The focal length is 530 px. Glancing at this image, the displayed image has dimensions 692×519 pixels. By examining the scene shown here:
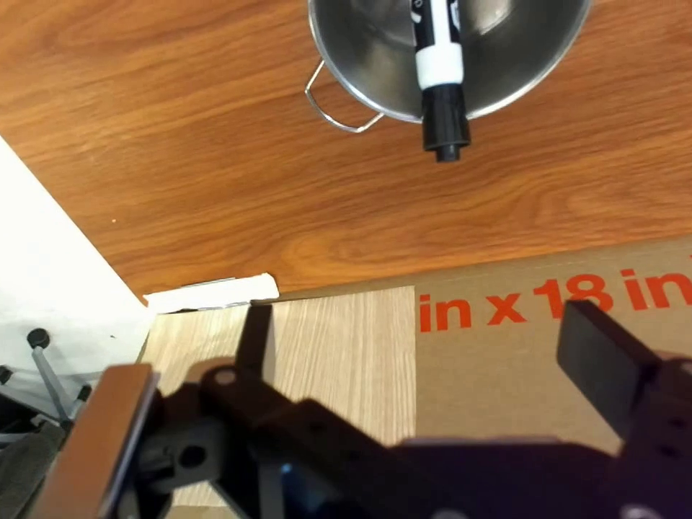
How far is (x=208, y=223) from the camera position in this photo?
13.83 inches

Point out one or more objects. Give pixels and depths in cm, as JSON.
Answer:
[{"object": "pot", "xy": [362, 58], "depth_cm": 22.8}, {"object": "marker", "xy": [442, 68], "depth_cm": 18.4}]

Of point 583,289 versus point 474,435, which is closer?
point 474,435

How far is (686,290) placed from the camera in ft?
0.981

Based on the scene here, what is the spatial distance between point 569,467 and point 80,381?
6.688 ft

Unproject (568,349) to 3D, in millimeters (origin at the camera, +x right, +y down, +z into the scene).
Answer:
(62, 26, 151)

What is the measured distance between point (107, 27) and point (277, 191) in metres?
0.125

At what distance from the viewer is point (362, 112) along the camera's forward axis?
0.284m

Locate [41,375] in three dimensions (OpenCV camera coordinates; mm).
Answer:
(-1000, 380, 1704)

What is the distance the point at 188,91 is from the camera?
0.940ft

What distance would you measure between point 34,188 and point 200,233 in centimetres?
112.6

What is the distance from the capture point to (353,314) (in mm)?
370

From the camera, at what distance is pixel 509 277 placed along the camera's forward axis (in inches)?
13.43

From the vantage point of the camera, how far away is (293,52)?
10.40 inches

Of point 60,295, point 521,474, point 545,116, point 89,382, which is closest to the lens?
point 521,474

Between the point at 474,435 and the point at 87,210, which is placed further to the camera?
the point at 87,210

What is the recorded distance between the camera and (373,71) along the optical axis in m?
0.227

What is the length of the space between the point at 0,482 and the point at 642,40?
149.1 centimetres
